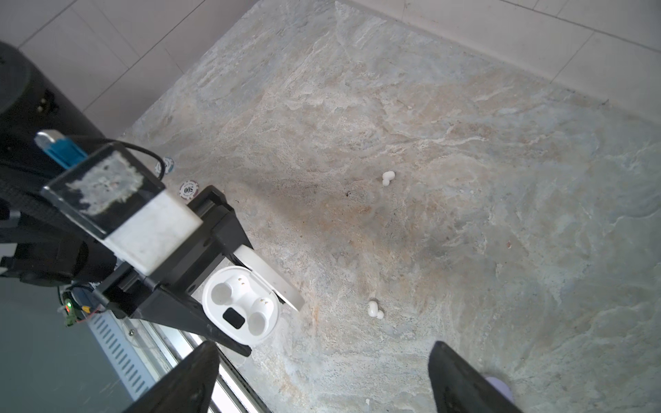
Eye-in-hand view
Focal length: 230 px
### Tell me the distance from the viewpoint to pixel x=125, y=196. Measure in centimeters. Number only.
9.4

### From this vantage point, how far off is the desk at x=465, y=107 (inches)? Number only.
17.3

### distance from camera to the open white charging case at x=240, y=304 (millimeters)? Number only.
165

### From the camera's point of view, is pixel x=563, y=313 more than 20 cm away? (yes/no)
yes

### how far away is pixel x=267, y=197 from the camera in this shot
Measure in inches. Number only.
17.4

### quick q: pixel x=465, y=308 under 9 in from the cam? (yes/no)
no

